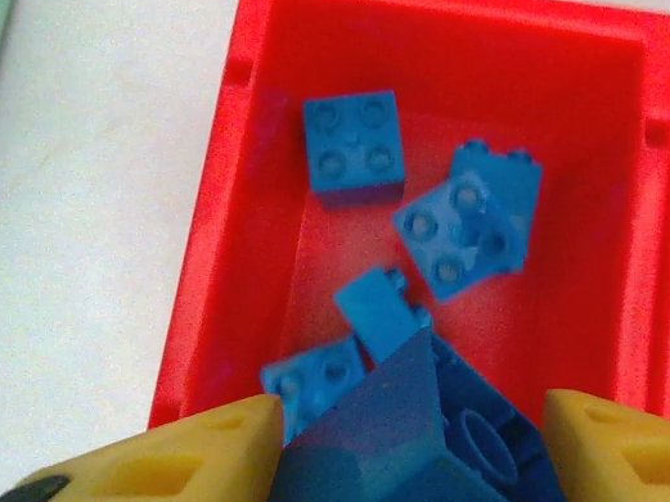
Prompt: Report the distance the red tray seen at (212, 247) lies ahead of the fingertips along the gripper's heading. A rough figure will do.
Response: ~43 mm

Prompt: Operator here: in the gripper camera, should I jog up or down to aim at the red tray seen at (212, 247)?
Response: up

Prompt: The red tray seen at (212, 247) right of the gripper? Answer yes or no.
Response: no

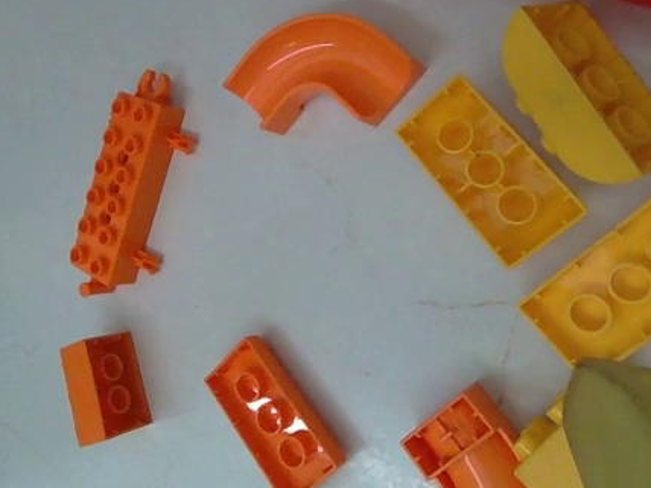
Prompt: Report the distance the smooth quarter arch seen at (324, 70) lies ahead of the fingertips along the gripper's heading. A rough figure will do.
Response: ~176 mm

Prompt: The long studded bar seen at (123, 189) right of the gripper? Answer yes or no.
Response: no

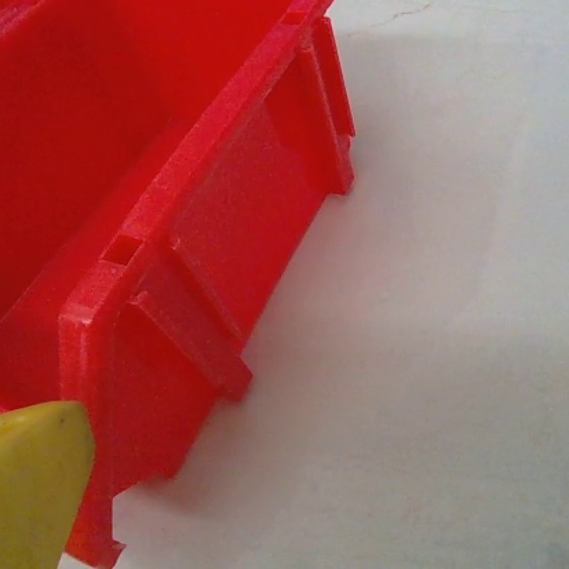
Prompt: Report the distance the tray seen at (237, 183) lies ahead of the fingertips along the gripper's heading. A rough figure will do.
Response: ~77 mm

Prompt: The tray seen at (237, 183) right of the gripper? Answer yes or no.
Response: no

